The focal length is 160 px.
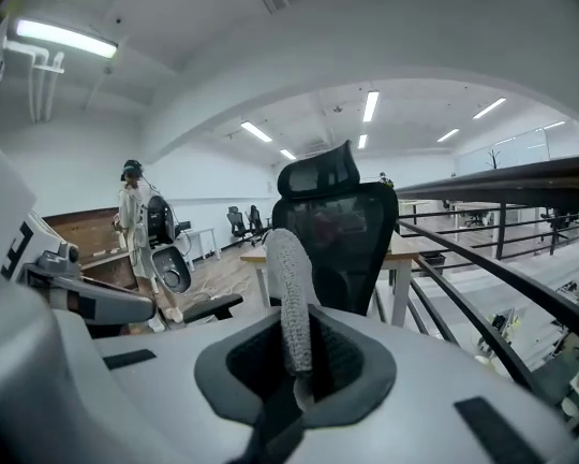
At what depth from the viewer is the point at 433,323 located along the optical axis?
0.666 m

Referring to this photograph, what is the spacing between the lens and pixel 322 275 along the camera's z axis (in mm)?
492

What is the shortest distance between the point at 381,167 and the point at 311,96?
327.7cm

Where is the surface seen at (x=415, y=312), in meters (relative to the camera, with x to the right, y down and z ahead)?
(0.763, 0.502, 0.775)

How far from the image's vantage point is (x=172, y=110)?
1723mm

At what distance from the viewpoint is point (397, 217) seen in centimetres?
33.1

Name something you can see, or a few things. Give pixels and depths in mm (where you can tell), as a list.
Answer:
- chair (338, 229): 460 mm
- cloth (288, 292)

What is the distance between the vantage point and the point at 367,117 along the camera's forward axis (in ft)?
9.665

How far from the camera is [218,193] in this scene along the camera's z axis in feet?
13.344

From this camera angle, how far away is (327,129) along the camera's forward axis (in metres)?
4.198

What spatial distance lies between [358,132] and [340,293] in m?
5.318

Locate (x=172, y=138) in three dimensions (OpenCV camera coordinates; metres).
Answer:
(-1.664, -1.288, 1.815)

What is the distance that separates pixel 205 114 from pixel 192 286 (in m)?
2.351

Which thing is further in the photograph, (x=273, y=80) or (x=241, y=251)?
(x=241, y=251)

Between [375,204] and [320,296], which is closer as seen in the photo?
[375,204]

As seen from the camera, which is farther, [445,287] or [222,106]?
[222,106]

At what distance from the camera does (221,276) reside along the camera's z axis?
8.351ft

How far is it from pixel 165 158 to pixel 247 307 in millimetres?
3239
